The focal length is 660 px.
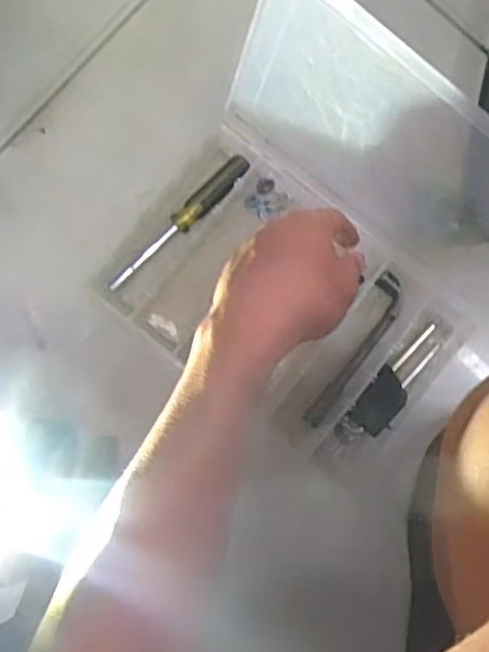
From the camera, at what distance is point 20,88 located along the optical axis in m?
0.567

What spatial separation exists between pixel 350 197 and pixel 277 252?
157 mm

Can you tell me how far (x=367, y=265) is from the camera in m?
0.567

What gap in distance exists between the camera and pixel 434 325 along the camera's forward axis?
56.3 cm

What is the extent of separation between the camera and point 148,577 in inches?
13.63

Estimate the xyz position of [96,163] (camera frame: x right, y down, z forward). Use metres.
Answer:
(-0.125, -0.137, 0.559)

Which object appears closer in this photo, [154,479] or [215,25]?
[154,479]

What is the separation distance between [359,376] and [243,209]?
0.174 meters

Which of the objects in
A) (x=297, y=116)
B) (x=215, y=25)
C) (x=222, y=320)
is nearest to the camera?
(x=222, y=320)

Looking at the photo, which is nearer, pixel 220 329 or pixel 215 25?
pixel 220 329

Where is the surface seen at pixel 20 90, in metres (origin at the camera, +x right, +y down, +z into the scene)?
(-0.192, -0.202, 0.567)

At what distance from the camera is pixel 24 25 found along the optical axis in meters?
0.570

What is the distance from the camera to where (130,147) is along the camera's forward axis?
557 mm

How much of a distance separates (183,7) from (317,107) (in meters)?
0.160

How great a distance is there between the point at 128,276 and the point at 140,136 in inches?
4.67

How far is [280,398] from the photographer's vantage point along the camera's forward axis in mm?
542

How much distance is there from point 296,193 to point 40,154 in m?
0.219

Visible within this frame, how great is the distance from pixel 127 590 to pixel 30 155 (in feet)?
1.240

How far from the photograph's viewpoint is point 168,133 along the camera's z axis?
0.562 m

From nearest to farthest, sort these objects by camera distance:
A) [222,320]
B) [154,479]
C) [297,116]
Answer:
[154,479], [222,320], [297,116]

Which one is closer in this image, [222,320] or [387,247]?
[222,320]

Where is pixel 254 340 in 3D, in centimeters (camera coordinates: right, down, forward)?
(0.5, 0.8, 36.5)

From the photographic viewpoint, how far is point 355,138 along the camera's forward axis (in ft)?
1.576
